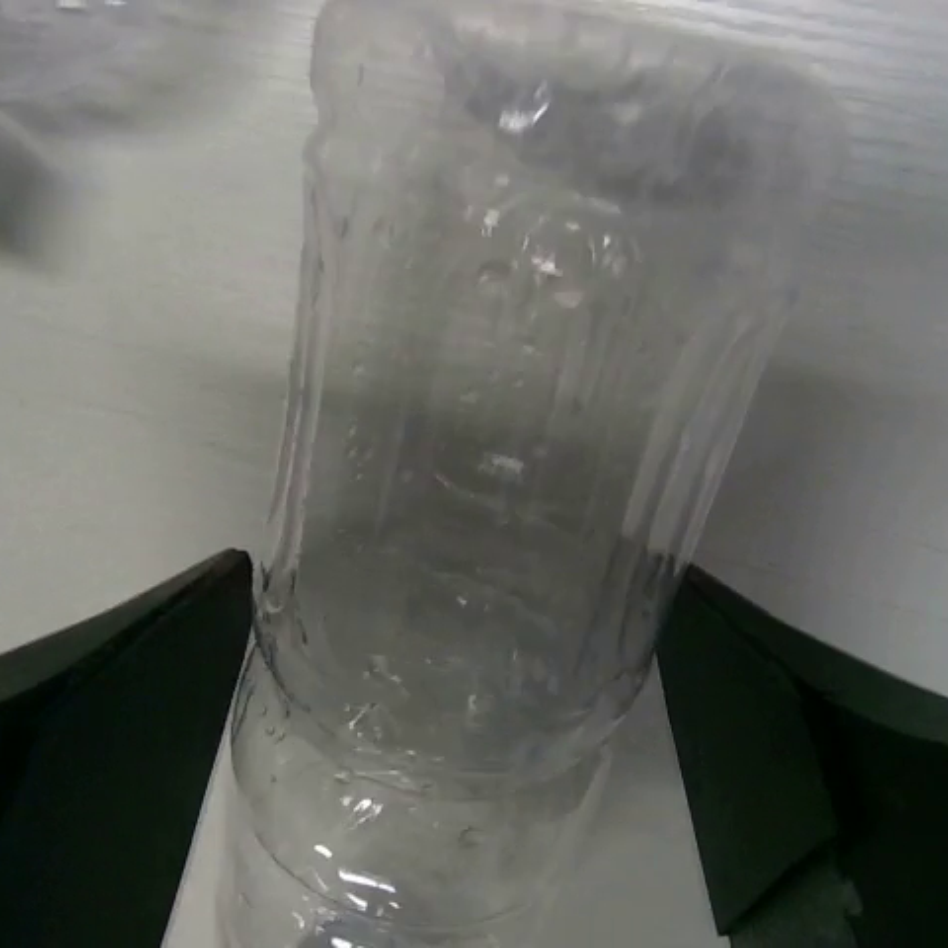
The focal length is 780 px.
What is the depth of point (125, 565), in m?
0.172
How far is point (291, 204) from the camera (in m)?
0.134
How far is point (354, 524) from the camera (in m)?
0.152
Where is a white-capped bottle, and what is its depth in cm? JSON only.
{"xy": [504, 496], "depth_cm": 14.5}
